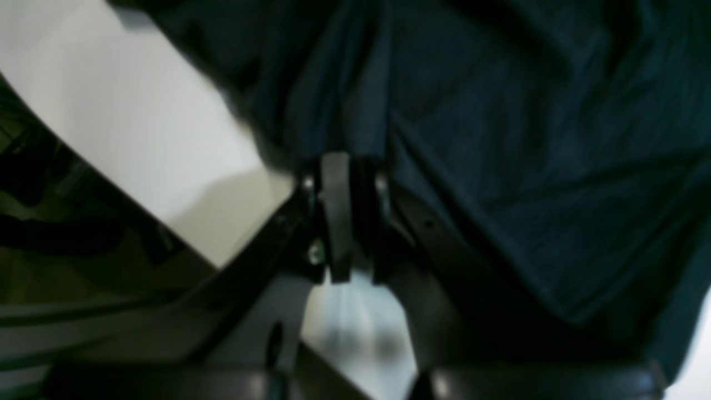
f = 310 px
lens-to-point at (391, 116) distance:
13 cm
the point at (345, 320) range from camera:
13 cm
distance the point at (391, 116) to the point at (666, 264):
12 cm
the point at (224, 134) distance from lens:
15 cm
